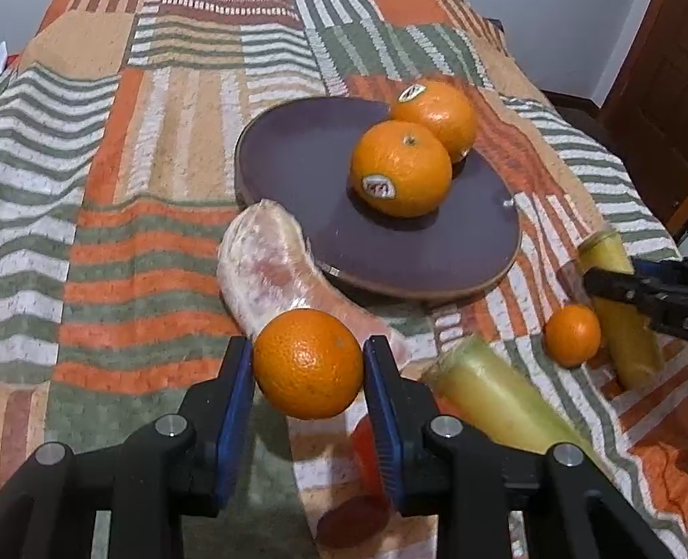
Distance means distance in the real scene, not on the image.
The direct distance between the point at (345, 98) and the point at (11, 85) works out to 0.289 meters.
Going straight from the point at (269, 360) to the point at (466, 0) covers 1.650 meters.
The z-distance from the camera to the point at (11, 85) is 0.227 meters.
